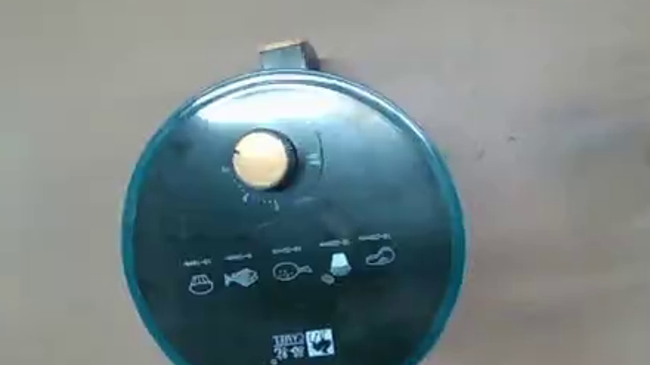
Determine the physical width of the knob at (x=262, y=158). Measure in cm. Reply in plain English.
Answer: Edge to edge, the knob at (x=262, y=158) spans 3.3 cm.
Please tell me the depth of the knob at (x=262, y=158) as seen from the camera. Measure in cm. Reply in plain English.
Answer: The knob at (x=262, y=158) lies at roughly 31.9 cm from the camera.
